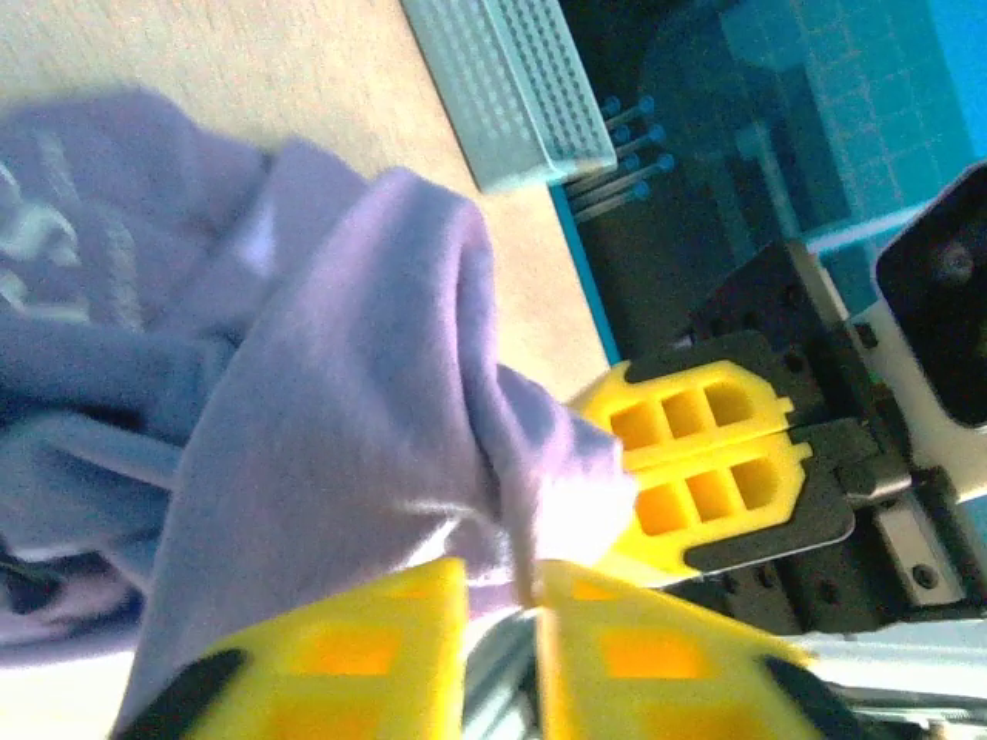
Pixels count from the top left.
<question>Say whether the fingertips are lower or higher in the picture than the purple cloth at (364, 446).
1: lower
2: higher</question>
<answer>1</answer>
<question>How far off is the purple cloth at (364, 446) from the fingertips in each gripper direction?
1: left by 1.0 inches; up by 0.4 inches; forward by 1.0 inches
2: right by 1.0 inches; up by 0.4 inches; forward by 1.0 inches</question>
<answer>1</answer>
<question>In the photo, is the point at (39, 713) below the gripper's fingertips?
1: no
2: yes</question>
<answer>2</answer>
